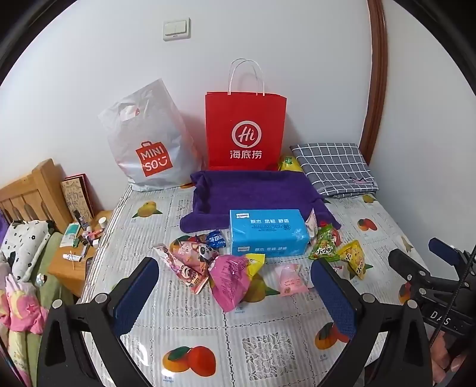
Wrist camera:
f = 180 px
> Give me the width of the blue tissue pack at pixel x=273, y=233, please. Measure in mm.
Approx. 99 mm.
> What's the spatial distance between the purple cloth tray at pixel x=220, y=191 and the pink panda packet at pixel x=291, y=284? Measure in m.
Approx. 0.331 m.
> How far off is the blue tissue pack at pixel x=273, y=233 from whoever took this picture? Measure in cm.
Approx. 33.7 cm.
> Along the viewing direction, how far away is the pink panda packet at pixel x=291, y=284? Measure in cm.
Approx. 29.1 cm.
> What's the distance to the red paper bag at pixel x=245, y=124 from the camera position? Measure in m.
Approx. 0.471 m.
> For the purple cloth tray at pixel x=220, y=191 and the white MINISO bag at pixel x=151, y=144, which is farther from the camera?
The purple cloth tray.
